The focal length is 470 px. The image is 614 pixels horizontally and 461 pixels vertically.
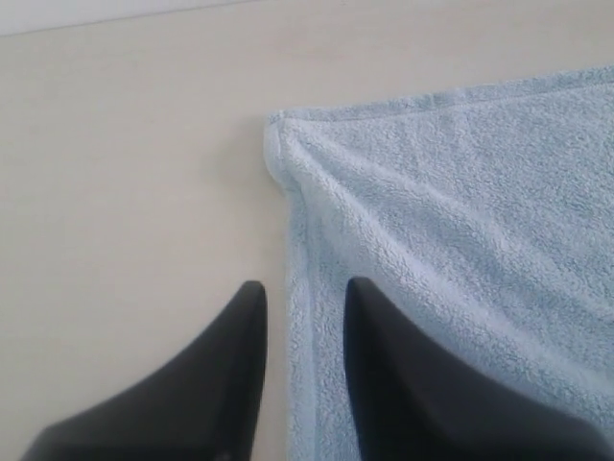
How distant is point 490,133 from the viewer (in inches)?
15.56

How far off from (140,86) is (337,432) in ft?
1.28

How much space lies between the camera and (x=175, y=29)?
540 mm

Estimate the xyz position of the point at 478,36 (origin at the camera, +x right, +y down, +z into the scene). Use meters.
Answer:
(0.164, -0.164, 0.450)

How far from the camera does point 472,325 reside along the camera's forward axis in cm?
32.3

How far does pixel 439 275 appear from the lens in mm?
344

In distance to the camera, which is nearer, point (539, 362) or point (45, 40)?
point (539, 362)

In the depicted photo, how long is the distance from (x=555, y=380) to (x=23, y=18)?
2.103 ft

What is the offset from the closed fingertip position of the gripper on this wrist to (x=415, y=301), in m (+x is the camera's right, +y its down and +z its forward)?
(0.078, 0.034, 0.219)

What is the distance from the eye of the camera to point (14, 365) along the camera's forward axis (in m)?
0.38

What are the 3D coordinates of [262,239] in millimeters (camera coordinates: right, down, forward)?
(-35, 25, 389)

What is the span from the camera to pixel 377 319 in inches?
3.69

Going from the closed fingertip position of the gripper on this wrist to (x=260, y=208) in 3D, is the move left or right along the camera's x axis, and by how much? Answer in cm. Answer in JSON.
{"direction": "left", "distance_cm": 4.0}

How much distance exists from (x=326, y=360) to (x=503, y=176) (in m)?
0.20

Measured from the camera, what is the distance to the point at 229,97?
47.4 cm

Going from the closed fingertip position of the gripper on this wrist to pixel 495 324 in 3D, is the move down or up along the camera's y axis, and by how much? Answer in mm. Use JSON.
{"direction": "down", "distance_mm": 45}

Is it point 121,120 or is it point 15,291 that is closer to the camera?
point 15,291

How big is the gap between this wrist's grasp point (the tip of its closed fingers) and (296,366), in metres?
0.23

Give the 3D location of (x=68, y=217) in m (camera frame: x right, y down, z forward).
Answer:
(-0.218, 0.008, 0.439)

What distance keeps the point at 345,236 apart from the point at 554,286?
15.0cm

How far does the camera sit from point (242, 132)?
44.9 cm

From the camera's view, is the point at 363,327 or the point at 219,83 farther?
the point at 219,83

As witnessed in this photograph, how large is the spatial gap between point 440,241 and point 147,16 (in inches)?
16.88

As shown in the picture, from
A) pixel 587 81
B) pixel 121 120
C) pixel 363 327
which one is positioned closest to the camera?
pixel 363 327

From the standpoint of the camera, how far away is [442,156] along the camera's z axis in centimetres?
39.3

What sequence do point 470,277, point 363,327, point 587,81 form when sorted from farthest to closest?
point 587,81 → point 470,277 → point 363,327

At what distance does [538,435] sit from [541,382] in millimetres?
285
